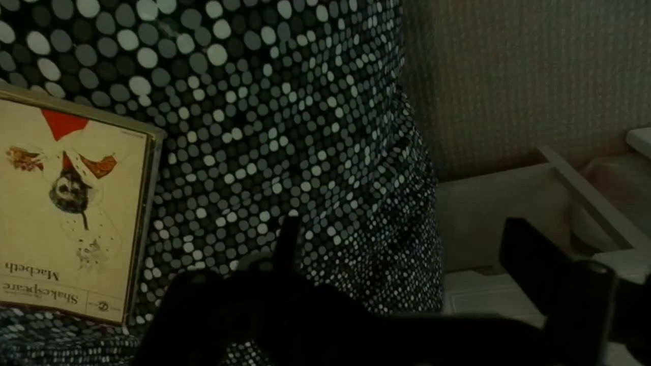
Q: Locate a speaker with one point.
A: Speaker not found.
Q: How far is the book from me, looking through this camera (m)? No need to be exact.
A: 0.28 m.
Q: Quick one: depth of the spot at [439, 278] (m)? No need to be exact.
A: 0.47 m.
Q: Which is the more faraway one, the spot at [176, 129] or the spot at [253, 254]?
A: The spot at [253, 254].
